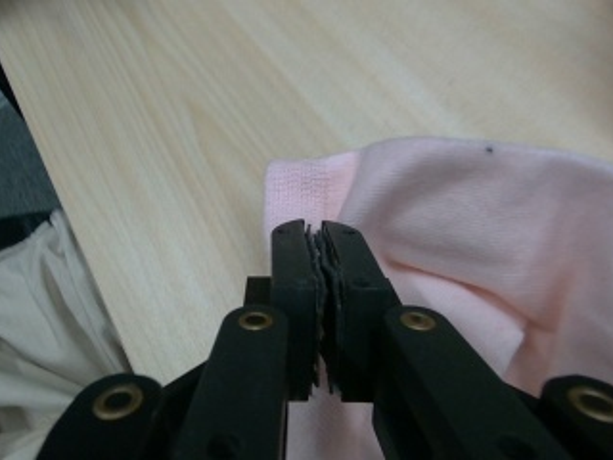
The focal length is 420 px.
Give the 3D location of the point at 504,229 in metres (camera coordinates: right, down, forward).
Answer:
(0.048, 0.000, 0.105)

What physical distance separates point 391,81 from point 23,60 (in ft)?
0.588

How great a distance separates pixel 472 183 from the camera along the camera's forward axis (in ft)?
0.373

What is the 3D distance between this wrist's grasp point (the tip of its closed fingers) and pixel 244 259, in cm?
4.0

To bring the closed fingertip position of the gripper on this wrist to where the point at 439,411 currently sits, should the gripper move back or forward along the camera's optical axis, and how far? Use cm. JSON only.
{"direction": "back", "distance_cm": 6.0}

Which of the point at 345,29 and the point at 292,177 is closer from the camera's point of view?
the point at 292,177

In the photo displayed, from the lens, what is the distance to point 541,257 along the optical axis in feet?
0.335

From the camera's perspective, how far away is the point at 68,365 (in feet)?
0.641

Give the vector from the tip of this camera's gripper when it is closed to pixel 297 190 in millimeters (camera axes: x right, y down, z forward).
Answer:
(-4, -19, 20)

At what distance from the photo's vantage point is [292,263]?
86 mm

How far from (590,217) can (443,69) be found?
86 mm

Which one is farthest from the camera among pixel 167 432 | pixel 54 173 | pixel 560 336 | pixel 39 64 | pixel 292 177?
pixel 39 64

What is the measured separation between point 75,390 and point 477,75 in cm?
21.6

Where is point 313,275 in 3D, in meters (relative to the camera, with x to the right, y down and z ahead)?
(0.001, 0.009, 0.082)

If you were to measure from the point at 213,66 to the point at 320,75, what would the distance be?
0.048 m

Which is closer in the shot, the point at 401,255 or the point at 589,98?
the point at 401,255

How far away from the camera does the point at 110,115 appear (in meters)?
0.177

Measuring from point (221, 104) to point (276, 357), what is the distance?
5.26 inches

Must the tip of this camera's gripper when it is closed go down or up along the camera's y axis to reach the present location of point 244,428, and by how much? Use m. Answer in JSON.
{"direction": "down", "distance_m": 0.017}

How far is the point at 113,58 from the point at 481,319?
0.187 m

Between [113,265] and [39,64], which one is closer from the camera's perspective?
[113,265]

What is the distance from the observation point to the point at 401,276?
4.63 inches

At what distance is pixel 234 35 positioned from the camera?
0.601ft

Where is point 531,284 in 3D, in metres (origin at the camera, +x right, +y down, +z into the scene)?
(0.053, 0.013, 0.103)

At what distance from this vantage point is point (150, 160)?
0.165 m

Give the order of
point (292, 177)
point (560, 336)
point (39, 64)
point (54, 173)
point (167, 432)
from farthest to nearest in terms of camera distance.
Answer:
point (39, 64)
point (54, 173)
point (292, 177)
point (560, 336)
point (167, 432)

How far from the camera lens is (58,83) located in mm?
188
